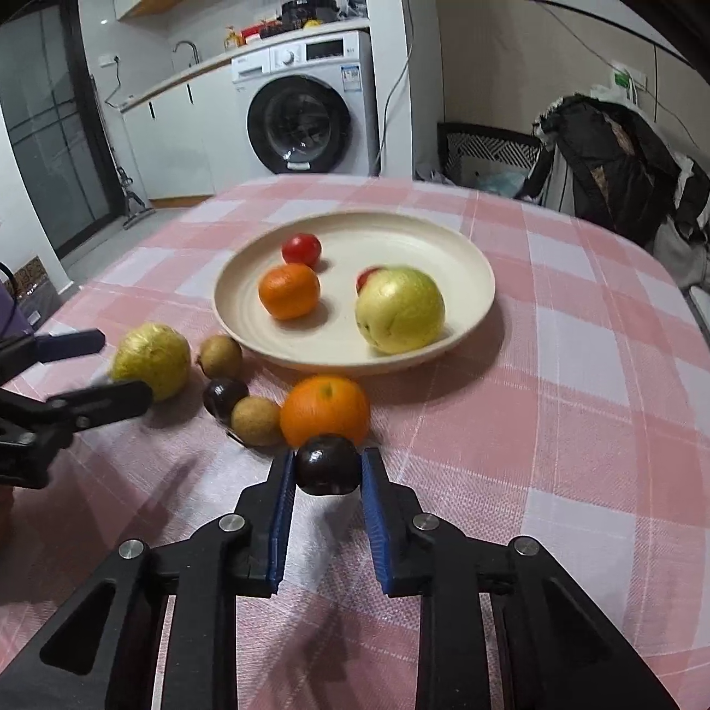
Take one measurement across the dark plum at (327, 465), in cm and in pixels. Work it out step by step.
Real size ~ 2.2 cm
Edges: (327, 435), (328, 495)
Size in the image = sqrt((328 - 327)**2 + (495 - 435)**2) = 60 px
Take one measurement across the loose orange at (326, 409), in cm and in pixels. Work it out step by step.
Real size ~ 4.0 cm
Edges: (279, 411), (370, 409)
Size in the image = sqrt((370 - 279)**2 + (411 - 409)**2) = 91 px
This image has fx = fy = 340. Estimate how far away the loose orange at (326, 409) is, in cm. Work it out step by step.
Distance = focal length * real size / size in the image = 340 * 4.0 / 91 = 14.9 cm
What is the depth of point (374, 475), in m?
0.10
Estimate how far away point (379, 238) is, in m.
0.28
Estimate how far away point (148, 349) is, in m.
0.16
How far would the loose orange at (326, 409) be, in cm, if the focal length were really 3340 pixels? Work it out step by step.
Distance = focal length * real size / size in the image = 3340 * 4.0 / 91 = 146.8 cm
